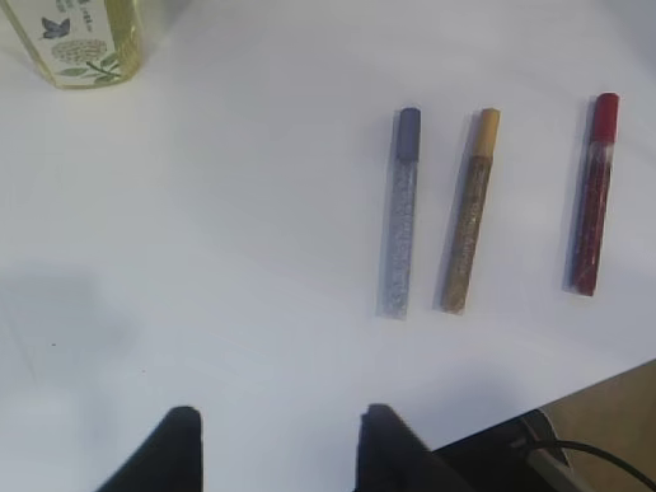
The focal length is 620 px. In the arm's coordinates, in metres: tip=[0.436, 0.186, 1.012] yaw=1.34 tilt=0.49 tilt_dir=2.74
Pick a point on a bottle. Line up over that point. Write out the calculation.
Bottle: at (80, 38)
Going straight down, the gripper lands at: (237, 385)
Error right in the picture ≈ -0.084 m
Error up in the picture ≈ 0.178 m
Picture right, in the arm's axes = (cos(yaw), sin(yaw)) = (cos(1.34), sin(1.34)) = (0.229, 0.973)
Picture up, in the arm's axes = (-sin(yaw), cos(yaw)) = (-0.973, 0.229)
Move = error right · picture right + error up · picture up = -0.084 · (0.229, 0.973) + 0.178 · (-0.973, 0.229) = (-0.192, -0.041) m
Target = tip + move = (0.436, 0.186) + (-0.192, -0.041) = (0.244, 0.145) m
Length of the move = √((-0.192)² + (-0.041)²) = 0.196 m
Lined up before the move (within 0.02 m)? 0.196 ≥ 0.02, so no
